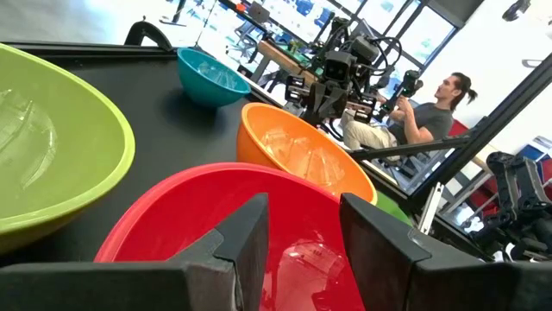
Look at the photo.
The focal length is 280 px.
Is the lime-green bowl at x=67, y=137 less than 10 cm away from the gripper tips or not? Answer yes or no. no
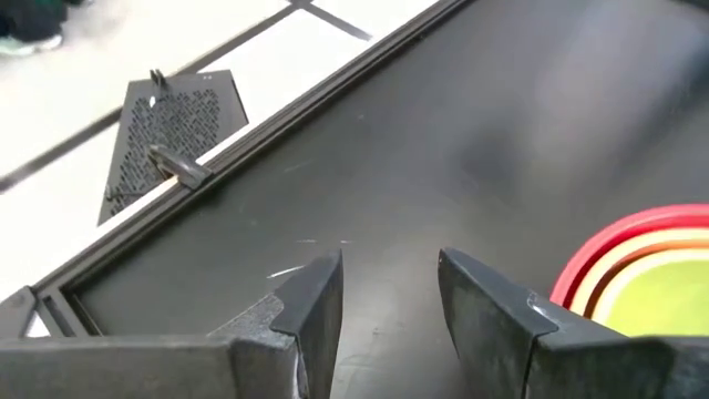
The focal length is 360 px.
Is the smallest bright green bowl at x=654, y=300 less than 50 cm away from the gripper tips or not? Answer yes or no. yes
